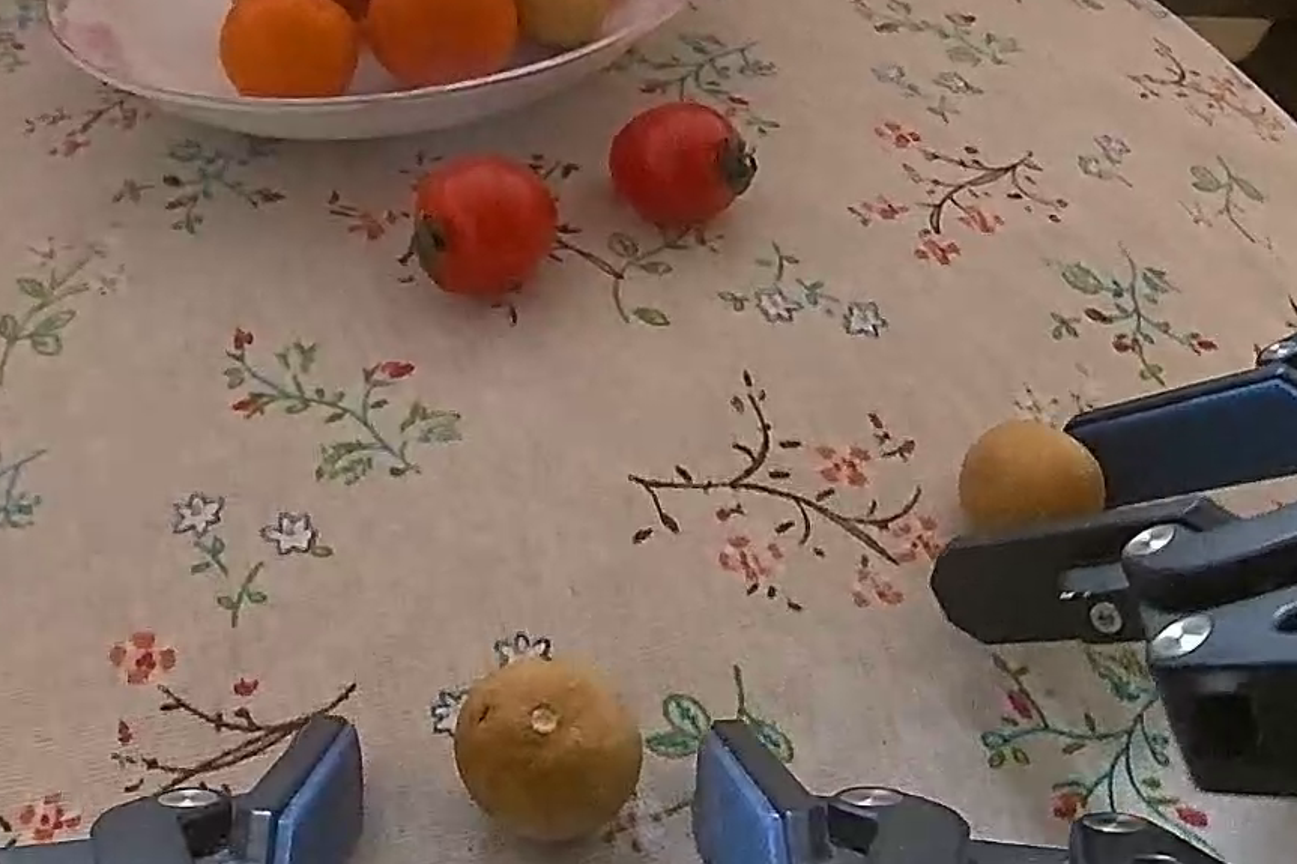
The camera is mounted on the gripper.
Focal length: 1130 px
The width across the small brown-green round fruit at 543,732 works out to 23 mm.
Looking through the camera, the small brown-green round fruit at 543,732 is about 140 mm away.
